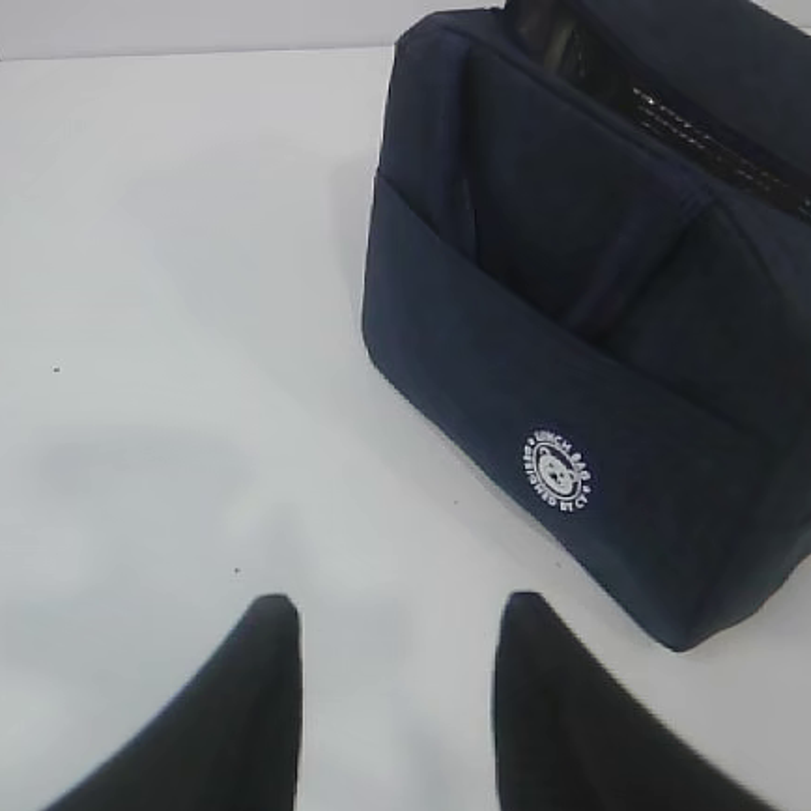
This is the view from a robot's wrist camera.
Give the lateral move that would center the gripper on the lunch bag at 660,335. Right by 90 millimetres
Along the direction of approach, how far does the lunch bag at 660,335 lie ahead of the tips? 196 millimetres
